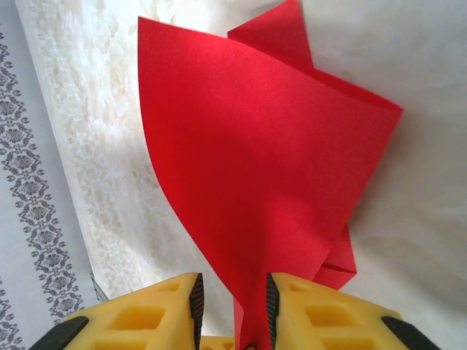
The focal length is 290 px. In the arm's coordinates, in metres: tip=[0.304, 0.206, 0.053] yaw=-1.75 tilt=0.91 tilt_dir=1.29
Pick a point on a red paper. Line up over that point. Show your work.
Red paper: pixel (266, 146)
Spot straight below the gripper: (308, 244)
Gap right in the picture: about -0.024 m
Gap up in the picture: about 0.036 m
Picture right, in the arm's axes = (cos(yaw), sin(yaw)) = (cos(-1.75), sin(-1.75)) = (-0.178, -0.984)
Picture up, in the arm's axes = (-sin(yaw), cos(yaw)) = (0.984, -0.178)
Move = gap right * picture right + gap up * picture up = -0.024 * (-0.178, -0.984) + 0.036 * (0.984, -0.178) = (0.040, 0.017) m
Goal = tip + move = (0.304, 0.206) + (0.040, 0.017) = (0.344, 0.223) m
Length of the move = sqrt(0.040^2 + 0.017^2) = 0.043 m
Already lined up (within 0.02 m)? 0.043 >= 0.02, so no
